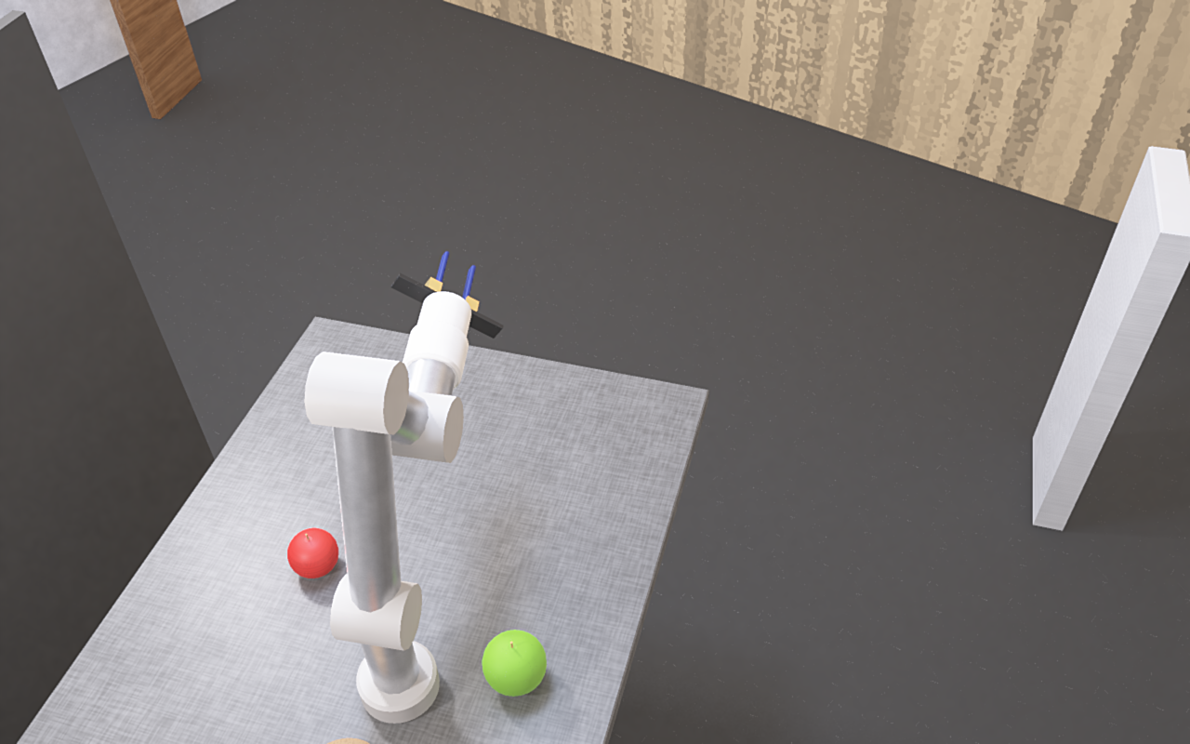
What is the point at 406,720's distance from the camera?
1.21 metres

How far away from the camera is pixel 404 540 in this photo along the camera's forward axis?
139.6cm

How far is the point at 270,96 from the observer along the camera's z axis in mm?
3682

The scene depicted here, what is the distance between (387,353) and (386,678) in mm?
601

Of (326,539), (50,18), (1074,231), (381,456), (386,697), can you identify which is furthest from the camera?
(50,18)

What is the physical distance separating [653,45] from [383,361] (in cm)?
293.9

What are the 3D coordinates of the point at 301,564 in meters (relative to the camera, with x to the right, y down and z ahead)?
(-0.362, 0.238, 1.321)

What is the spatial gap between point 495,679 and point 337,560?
0.930 ft

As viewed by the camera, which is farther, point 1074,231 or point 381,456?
point 1074,231

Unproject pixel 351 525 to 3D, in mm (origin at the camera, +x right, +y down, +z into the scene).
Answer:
(-238, 151, 1049)

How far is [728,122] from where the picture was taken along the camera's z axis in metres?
3.50

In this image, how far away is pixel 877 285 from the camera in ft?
9.52

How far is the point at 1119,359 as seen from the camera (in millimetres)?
1961

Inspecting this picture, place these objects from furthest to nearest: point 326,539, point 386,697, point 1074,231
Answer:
point 1074,231 > point 326,539 > point 386,697

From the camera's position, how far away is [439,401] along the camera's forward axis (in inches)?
42.72

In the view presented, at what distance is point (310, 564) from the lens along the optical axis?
4.334ft

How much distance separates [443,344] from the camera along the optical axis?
3.757 feet

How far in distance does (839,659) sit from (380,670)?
1.21m

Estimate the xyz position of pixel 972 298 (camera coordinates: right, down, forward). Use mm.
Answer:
(1009, -197, 2857)

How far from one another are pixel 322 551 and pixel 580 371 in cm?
48.1

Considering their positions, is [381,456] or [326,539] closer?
[381,456]

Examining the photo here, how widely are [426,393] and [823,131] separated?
8.648 ft
